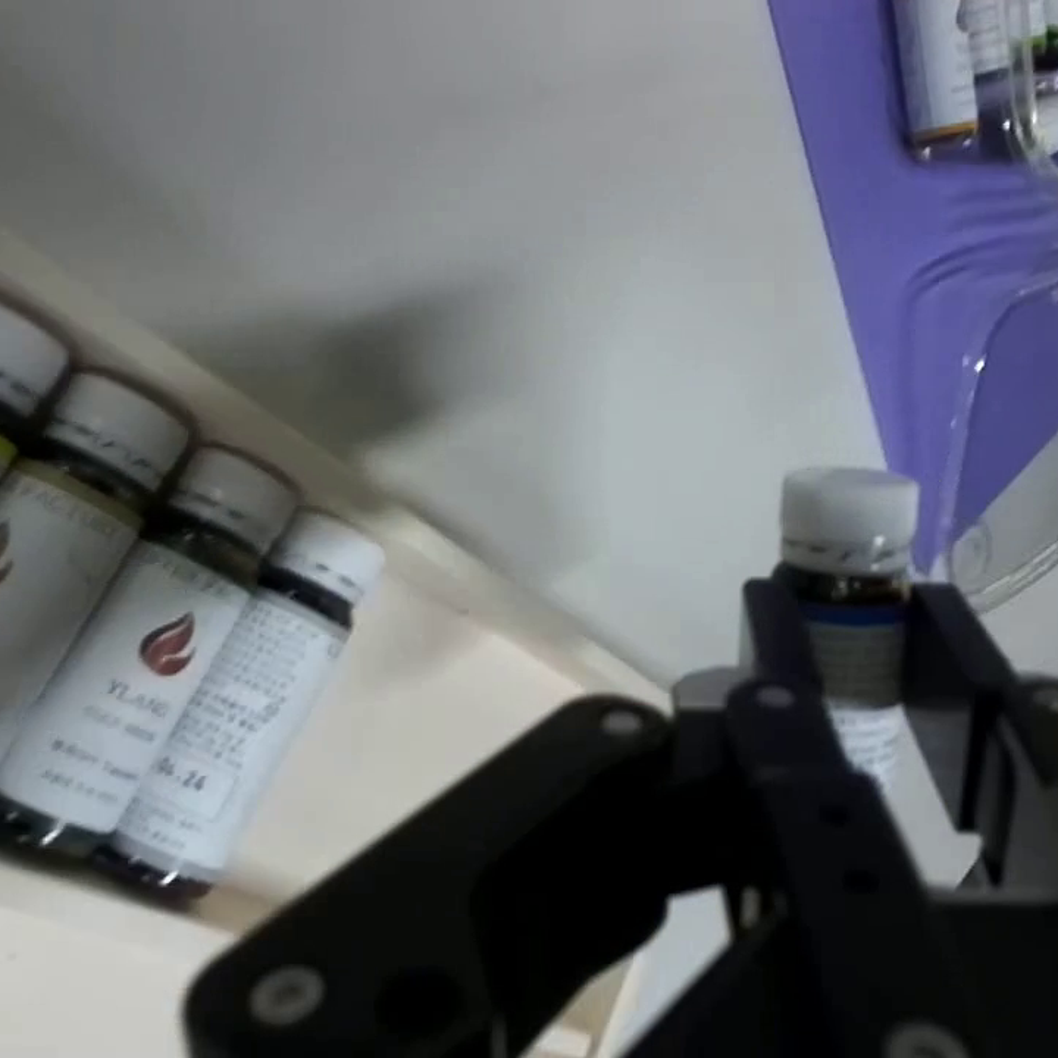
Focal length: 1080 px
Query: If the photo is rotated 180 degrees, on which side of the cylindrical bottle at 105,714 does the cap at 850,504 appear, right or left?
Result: Left
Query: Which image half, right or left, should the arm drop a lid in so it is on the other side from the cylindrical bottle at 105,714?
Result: Right
